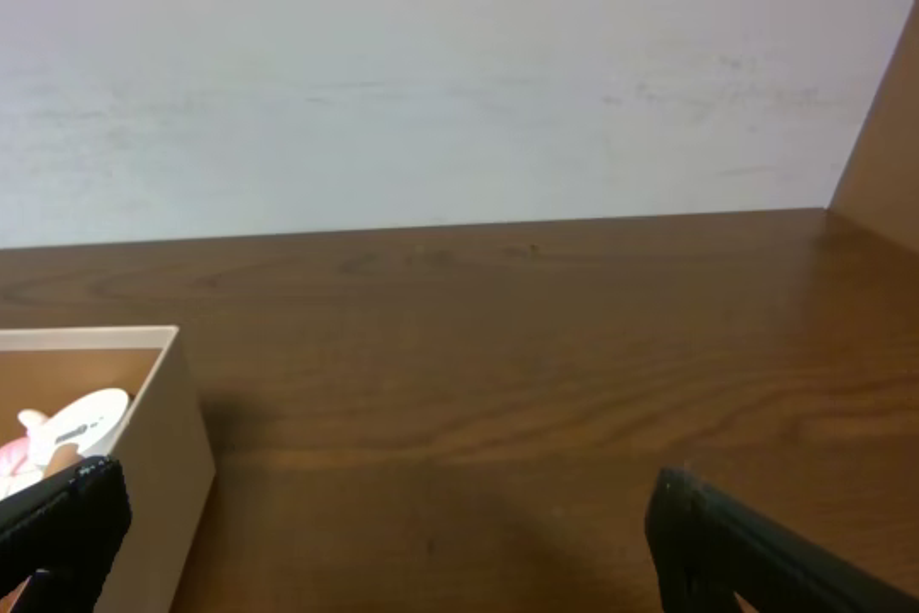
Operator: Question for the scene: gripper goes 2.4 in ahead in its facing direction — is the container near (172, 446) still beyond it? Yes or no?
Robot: Yes
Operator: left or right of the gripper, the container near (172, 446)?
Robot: left
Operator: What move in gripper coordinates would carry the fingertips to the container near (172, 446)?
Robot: 3.8 in left; 3.8 in down; 5.3 in forward
